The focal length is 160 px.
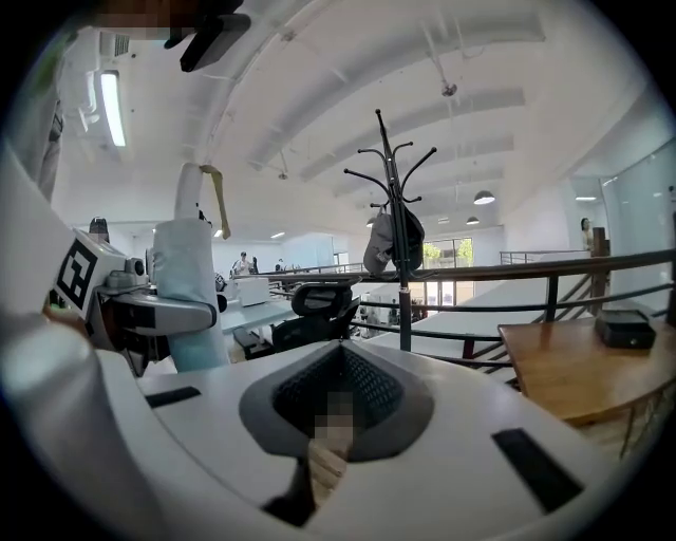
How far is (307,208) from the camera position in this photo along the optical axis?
5.020 metres

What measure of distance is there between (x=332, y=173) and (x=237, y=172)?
2513mm

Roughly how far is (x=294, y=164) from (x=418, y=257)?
13.167 ft

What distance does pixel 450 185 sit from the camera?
4014 millimetres

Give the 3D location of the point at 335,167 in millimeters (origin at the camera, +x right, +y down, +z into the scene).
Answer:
(-110, -2686, 3842)

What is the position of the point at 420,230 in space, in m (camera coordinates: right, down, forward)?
(0.351, -0.162, 0.638)

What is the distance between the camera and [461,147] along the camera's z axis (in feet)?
8.719

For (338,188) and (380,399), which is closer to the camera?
(380,399)

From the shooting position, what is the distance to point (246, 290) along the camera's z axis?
158.2 cm

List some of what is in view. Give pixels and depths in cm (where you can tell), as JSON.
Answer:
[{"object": "umbrella", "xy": [185, 280]}, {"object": "dark railing", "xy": [529, 273]}, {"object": "wooden table", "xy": [576, 365]}, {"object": "black office chair", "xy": [317, 306]}, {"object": "black coat stand", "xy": [399, 253], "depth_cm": 62.5}]

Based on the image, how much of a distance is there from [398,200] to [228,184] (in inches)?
184.05

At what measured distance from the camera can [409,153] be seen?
3303mm

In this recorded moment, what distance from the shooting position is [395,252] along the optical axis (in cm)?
64.4

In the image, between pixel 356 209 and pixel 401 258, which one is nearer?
pixel 401 258

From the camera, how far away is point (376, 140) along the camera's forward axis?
2919mm

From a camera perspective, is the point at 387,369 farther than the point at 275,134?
No

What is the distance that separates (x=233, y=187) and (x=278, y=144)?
181.9 centimetres

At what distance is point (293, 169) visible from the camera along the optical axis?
3617 millimetres
